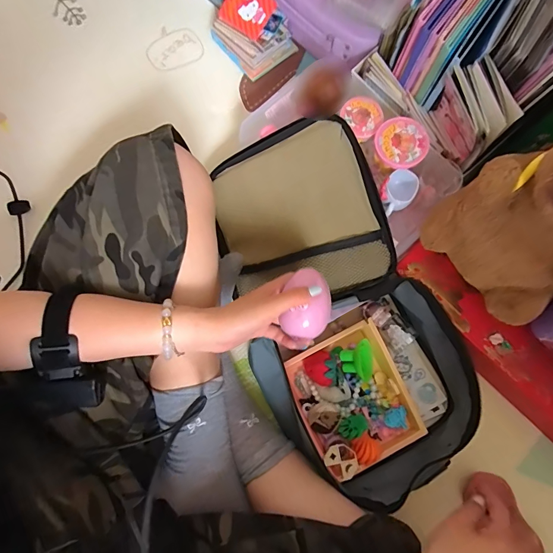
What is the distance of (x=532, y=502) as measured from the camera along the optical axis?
531 millimetres

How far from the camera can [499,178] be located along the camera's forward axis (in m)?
0.351

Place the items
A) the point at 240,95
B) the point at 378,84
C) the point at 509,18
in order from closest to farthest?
the point at 509,18
the point at 378,84
the point at 240,95

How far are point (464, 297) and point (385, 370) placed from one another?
5.66 inches

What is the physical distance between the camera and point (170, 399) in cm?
41.8

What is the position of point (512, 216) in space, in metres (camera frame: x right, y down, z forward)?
(0.235, -0.059, 0.371)

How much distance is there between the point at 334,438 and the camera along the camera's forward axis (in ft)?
1.620

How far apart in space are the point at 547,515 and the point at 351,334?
1.229 ft

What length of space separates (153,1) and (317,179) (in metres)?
0.470

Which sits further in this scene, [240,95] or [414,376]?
[240,95]

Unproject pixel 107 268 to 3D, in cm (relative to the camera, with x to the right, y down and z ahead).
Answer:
(-16.5, -0.8, 36.5)

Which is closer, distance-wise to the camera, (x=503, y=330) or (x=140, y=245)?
(x=140, y=245)

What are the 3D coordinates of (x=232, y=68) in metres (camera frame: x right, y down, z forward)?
(-0.071, -0.334, 0.598)

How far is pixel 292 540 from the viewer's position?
374 millimetres

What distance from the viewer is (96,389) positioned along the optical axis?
0.356 meters

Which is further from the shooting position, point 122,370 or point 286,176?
point 286,176

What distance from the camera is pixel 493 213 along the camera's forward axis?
0.385m

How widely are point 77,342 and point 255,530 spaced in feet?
0.855

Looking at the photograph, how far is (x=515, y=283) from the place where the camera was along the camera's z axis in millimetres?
406

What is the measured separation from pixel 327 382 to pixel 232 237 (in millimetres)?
241

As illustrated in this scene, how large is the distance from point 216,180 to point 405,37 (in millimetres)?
305

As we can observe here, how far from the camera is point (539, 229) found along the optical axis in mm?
351

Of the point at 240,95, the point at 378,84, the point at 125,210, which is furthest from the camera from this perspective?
the point at 240,95
